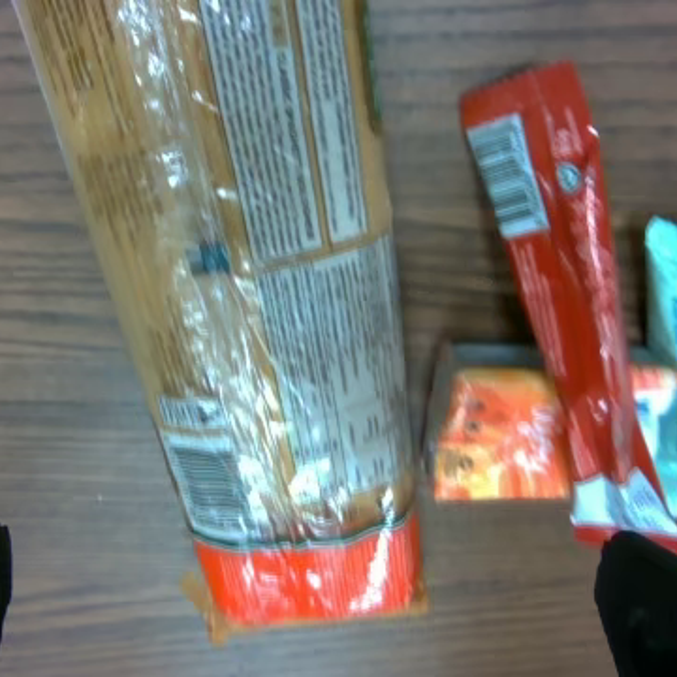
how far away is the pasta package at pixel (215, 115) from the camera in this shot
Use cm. 13.9
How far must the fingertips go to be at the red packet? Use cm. 12.9
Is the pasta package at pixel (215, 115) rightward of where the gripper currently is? Nope.
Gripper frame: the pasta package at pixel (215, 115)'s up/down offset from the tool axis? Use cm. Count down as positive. -5.9
